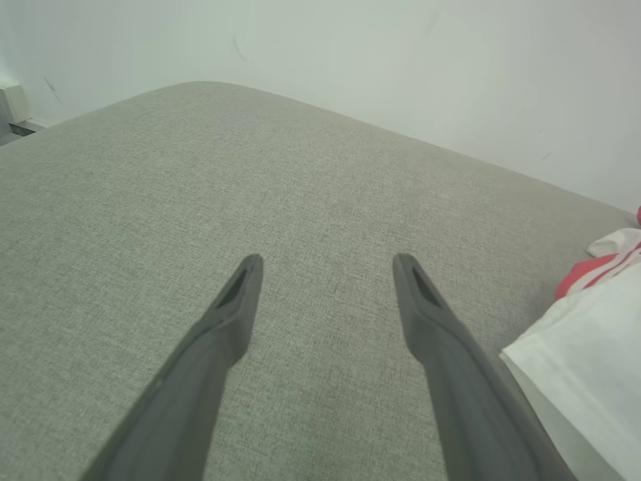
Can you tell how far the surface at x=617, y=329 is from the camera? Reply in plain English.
Its depth is about 15.1 cm.
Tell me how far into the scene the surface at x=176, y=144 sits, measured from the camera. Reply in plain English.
That's 29.5 cm.
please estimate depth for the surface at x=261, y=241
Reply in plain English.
The surface at x=261, y=241 sits about 22.0 cm away.
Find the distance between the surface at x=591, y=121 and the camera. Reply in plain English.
51.2 cm from the camera.
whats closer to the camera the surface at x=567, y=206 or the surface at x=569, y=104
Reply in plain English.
Going with the surface at x=567, y=206.
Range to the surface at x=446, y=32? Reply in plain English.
It's 50.4 cm away.
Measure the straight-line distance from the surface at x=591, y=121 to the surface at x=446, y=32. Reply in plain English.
Estimated: 28.4 cm.
